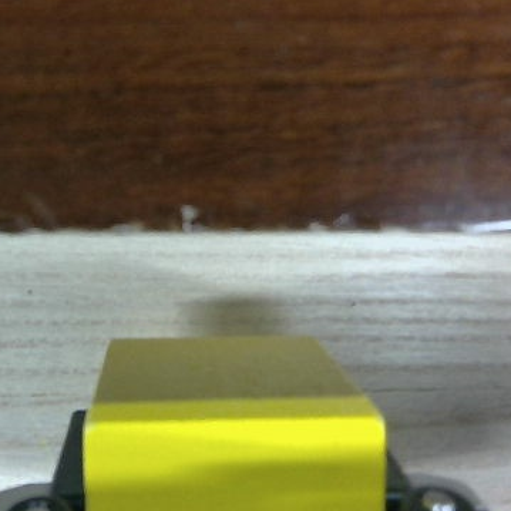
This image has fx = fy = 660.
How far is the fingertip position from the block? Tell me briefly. The distance from the fingertips to the block is 58 mm.
